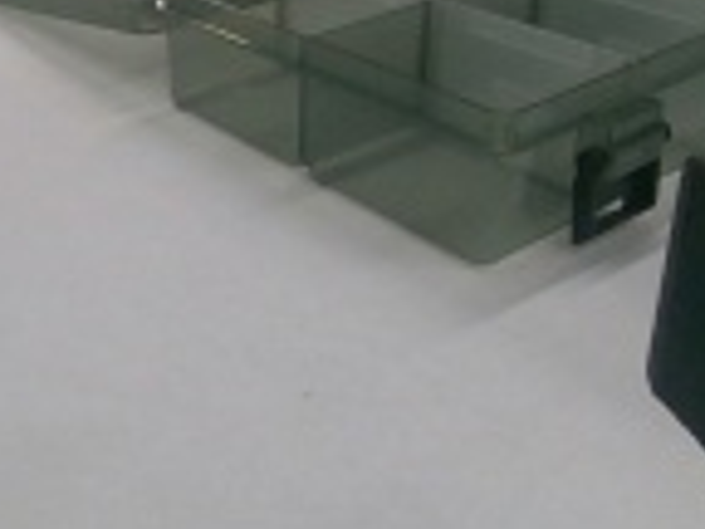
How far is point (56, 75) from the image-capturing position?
35.3 centimetres

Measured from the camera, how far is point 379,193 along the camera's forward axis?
28.4 cm

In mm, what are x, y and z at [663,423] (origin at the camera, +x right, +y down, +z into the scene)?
(58, 30, 225)

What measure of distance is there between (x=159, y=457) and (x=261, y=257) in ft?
0.240

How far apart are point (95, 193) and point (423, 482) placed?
0.130 metres

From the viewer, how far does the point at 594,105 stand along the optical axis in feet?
0.855

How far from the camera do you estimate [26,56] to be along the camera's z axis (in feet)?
1.199

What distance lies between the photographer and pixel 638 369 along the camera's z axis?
0.240m

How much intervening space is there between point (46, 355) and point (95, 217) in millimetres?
59

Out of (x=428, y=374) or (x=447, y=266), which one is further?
(x=447, y=266)

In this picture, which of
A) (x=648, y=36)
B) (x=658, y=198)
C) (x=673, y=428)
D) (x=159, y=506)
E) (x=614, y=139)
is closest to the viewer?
(x=159, y=506)

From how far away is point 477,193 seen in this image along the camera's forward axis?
261mm

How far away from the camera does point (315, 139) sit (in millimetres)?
294

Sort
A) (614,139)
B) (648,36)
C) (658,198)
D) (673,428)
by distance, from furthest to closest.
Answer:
(648,36) → (658,198) → (614,139) → (673,428)

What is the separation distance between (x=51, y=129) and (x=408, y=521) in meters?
0.180

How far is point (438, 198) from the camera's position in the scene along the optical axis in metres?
0.270

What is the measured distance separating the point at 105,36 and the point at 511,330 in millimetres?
207

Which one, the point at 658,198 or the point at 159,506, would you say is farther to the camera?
the point at 658,198

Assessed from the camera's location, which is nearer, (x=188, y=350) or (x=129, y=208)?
(x=188, y=350)

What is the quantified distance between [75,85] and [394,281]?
0.480ft

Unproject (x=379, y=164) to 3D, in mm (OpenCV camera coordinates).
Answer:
(6, -26, 281)

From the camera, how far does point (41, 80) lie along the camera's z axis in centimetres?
35.0

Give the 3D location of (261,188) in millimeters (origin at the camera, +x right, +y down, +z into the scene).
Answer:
(-26, -21, 295)
